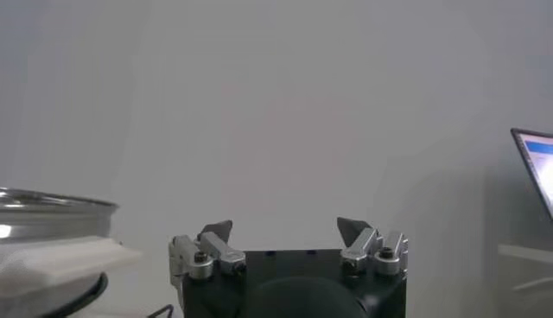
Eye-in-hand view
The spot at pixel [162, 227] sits 0.57 metres from the camera.
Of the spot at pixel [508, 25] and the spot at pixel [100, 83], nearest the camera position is the spot at pixel [100, 83].
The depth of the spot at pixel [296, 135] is 0.63 metres.
